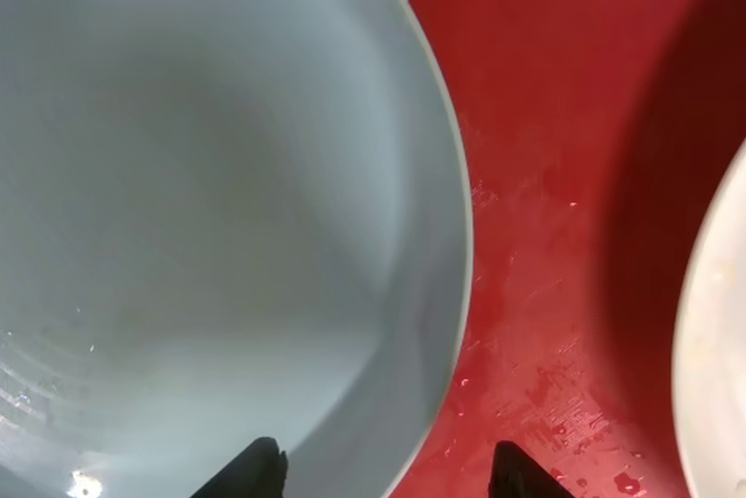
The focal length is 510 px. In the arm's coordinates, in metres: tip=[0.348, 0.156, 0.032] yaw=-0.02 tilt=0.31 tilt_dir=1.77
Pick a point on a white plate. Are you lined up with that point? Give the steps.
White plate: pixel (180, 270)
Where the gripper would land: (391, 399)
Offset right in the picture ≈ -0.055 m
Offset up in the picture ≈ 0.032 m
Picture right, in the arm's axes = (cos(yaw), sin(yaw)) = (cos(-0.02), sin(-0.02)) = (1.000, -0.020)
Picture up, in the arm's axes = (-sin(yaw), cos(yaw)) = (0.020, 1.000)
Move = offset right × picture right + offset up × picture up = -0.055 × (1.000, -0.020) + 0.032 × (0.020, 1.000) = (-0.054, 0.033) m
Goal = tip + move = (0.348, 0.156) + (-0.054, 0.033) = (0.294, 0.189) m
Length of the move = √((-0.054)² + 0.033²) = 0.063 m
Lined up (within 0.02 m)? 0.063 ≥ 0.02, so no
